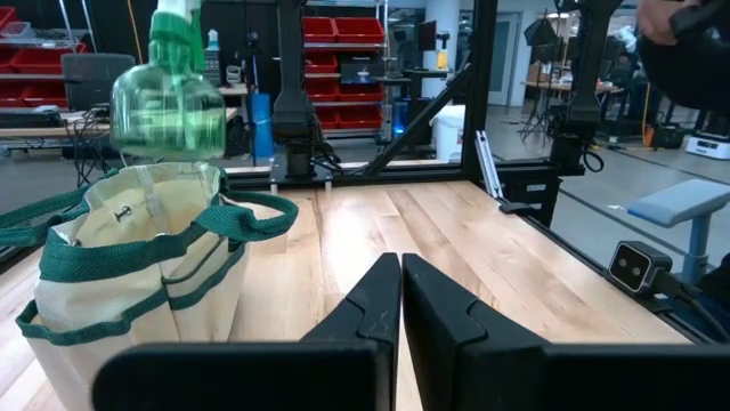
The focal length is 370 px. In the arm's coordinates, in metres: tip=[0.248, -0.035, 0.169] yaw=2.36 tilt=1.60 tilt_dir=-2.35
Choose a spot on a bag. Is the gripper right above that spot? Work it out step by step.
Bag: at (143, 260)
Where the gripper would land: below the image
Offset right in the image ≈ -0.133 m
Offset up in the image ≈ 0.081 m
Image right, in the arm's axes = (cos(yaw), sin(yaw)) = (cos(2.36), sin(2.36)) = (-0.710, 0.704)
Image up, in the arm's axes = (-sin(yaw), cos(yaw)) = (-0.704, -0.710)
Move = offset right · image right + offset up · image up = -0.133 · (-0.710, 0.704) + 0.081 · (-0.704, -0.710) = (0.037, -0.151) m
Goal = tip + move = (0.248, -0.035) + (0.037, -0.151) = (0.285, -0.186) m
Distance to move = √(0.037² + (-0.151)²) = 0.155 m
Lined up (within 0.02 m)? 0.155 ≥ 0.02, so no
